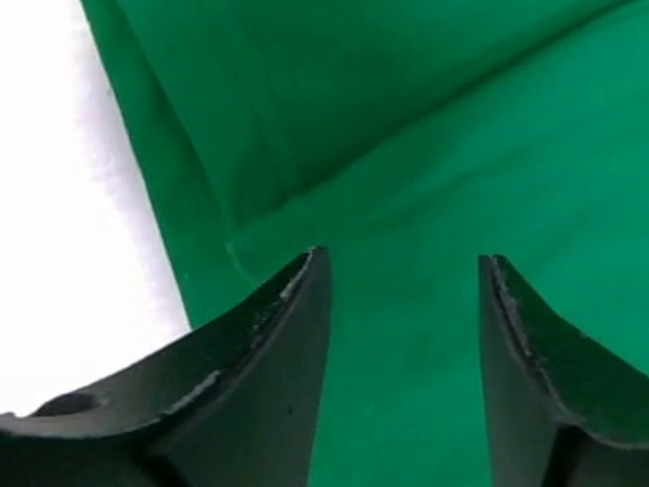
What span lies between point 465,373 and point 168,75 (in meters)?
0.12

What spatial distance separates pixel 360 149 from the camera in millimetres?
183

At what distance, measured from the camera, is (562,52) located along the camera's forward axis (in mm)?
181

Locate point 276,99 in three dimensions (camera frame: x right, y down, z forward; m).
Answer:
(-0.011, -0.033, 0.173)

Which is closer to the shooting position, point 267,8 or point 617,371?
point 617,371

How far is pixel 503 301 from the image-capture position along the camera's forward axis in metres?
0.11

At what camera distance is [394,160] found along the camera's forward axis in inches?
7.33

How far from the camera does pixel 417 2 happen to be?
0.552 ft

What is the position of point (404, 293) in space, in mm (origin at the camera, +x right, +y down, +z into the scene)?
(22, 14, 207)

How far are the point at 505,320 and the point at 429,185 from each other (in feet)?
0.30

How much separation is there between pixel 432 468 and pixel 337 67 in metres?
0.14

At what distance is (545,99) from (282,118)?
69 millimetres

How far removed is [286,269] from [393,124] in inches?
2.44

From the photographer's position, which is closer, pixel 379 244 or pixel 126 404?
pixel 126 404

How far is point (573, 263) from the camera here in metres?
0.22

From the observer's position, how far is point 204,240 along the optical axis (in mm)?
187

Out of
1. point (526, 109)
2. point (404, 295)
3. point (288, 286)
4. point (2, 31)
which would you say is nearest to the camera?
point (288, 286)

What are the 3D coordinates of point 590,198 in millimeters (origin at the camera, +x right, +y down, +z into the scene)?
(77, -13, 208)

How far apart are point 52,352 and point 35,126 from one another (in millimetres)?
57

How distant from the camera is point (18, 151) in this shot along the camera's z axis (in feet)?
0.56

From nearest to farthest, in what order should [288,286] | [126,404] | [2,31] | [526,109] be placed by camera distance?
[126,404]
[288,286]
[2,31]
[526,109]

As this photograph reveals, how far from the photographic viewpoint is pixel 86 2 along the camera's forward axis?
15.7 cm
